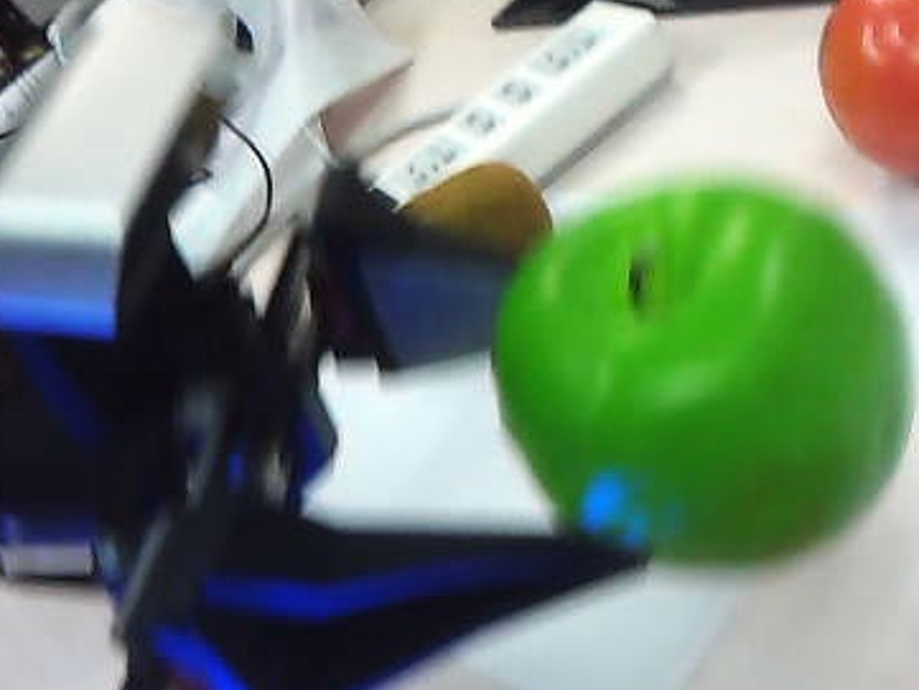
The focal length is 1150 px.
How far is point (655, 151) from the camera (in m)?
0.515
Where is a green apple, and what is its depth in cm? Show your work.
Position in the image: (701, 347)
Opposite edges: (497, 371), (910, 371)
Apparent size = 910 − 497 = 413 px
Real size ≈ 7.8 cm
Depth = focal length × real size / apparent size = 1150 × 7.8 / 413 = 21.7 cm
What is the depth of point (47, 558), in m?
0.265
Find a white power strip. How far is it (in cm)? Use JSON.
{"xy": [607, 57], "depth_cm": 53.0}
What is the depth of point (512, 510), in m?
0.395
